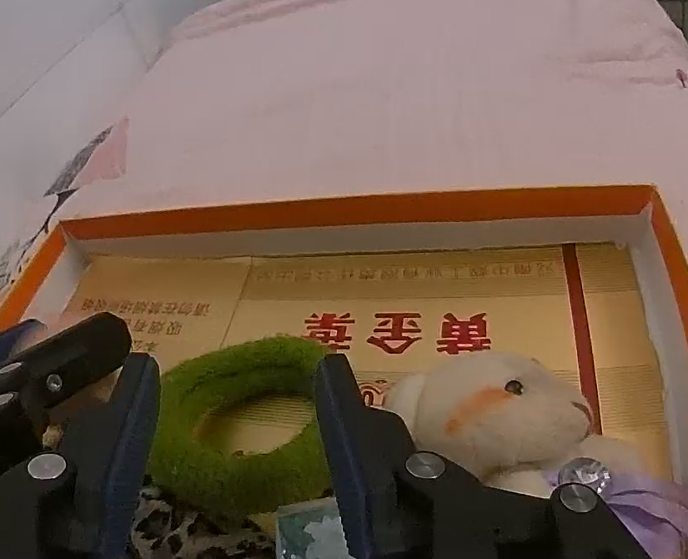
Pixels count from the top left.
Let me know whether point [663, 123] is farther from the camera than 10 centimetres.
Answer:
Yes
